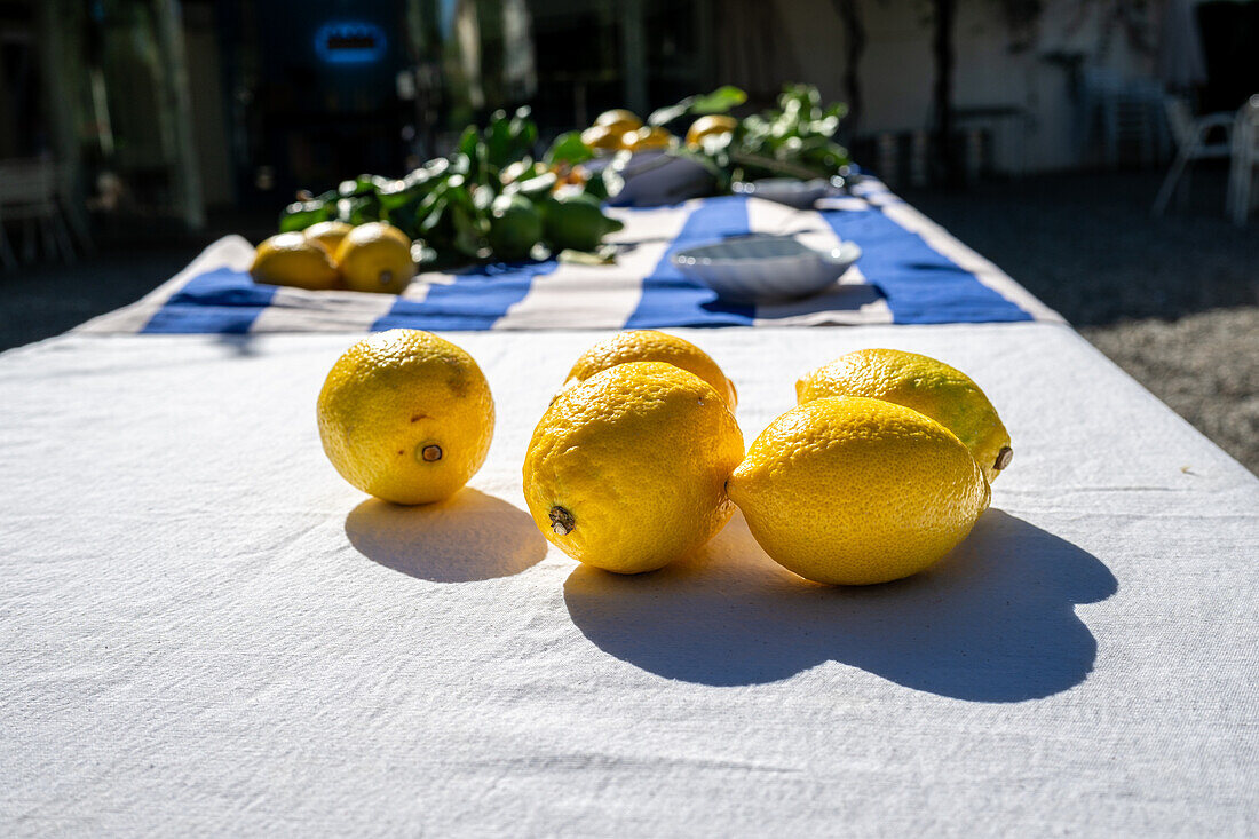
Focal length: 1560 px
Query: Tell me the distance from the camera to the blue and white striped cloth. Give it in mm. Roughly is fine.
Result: 1126 mm
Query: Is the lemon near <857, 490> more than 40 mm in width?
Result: yes
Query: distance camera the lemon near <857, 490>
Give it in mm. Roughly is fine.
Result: 591 mm
